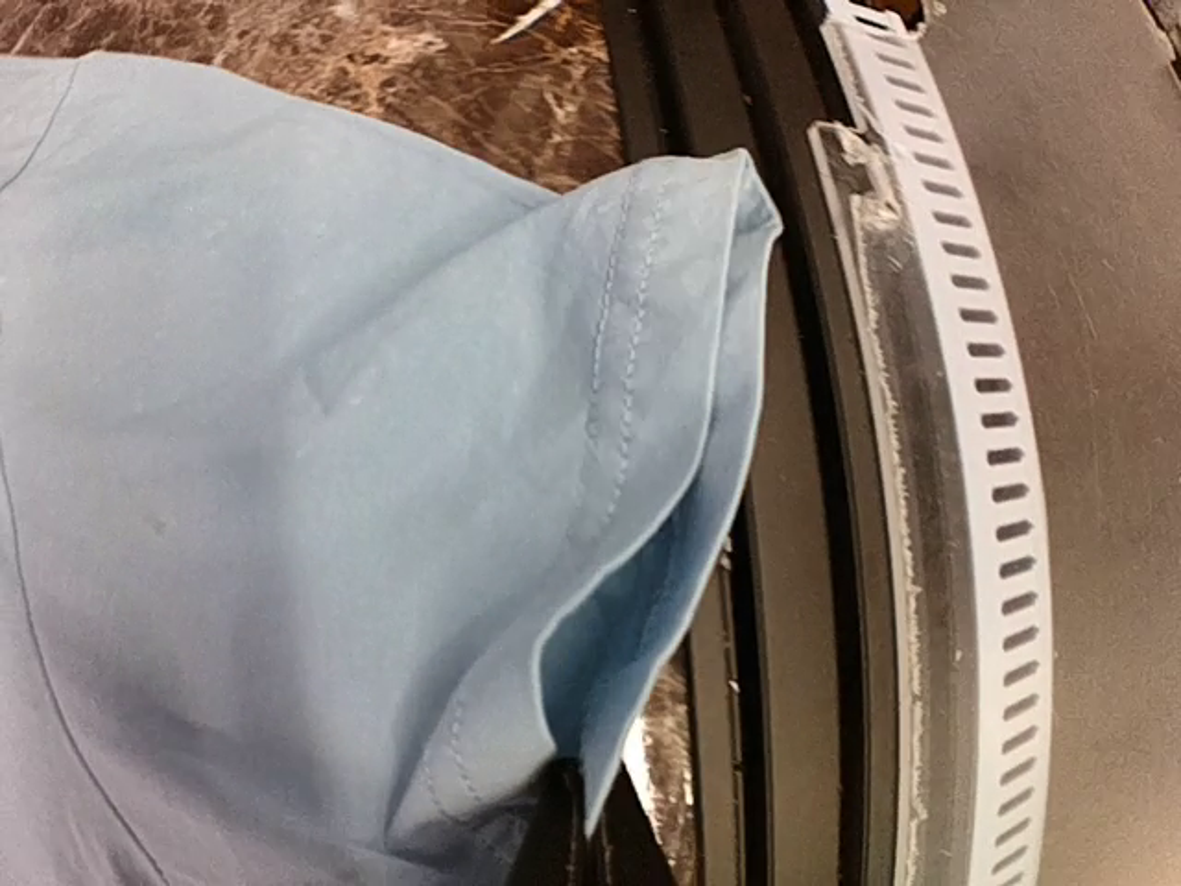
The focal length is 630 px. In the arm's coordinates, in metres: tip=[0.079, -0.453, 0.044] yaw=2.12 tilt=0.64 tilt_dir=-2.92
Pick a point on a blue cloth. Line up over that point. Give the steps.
Blue cloth: at (379, 419)
Where the gripper would land: (558, 738)
Error right in the picture ≈ -0.035 m
Error up in the picture ≈ 0.064 m
Picture right, in the arm's axes = (cos(yaw), sin(yaw)) = (cos(2.12), sin(2.12)) = (-0.522, 0.853)
Picture up, in the arm's axes = (-sin(yaw), cos(yaw)) = (-0.853, -0.522)
Move = error right · picture right + error up · picture up = -0.035 · (-0.522, 0.853) + 0.064 · (-0.853, -0.522) = (-0.036, -0.063) m
Goal = tip + move = (0.079, -0.453) + (-0.036, -0.063) = (0.043, -0.516) m
Distance to move = √((-0.036)² + (-0.063)²) = 0.073 m
Lined up already (within 0.02 m)? 0.073 ≥ 0.02, so no
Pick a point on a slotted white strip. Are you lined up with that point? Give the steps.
Slotted white strip: at (888, 82)
Where the gripper would land: (558, 738)
Error right in the picture ≈ 0.115 m
Error up in the picture ≈ 0.190 m
Picture right, in the arm's axes = (cos(yaw), sin(yaw)) = (cos(2.12), sin(2.12)) = (-0.522, 0.853)
Picture up, in the arm's axes = (-sin(yaw), cos(yaw)) = (-0.853, -0.522)
Move = error right · picture right + error up · picture up = 0.115 · (-0.522, 0.853) + 0.190 · (-0.853, -0.522) = (-0.222, -0.001) m
Goal = tip + move = (0.079, -0.453) + (-0.222, -0.001) = (-0.143, -0.454) m
Distance to move = √((-0.222)² + (-0.001)²) = 0.222 m
Lined up (within 0.02 m)? 0.222 ≥ 0.02, so no
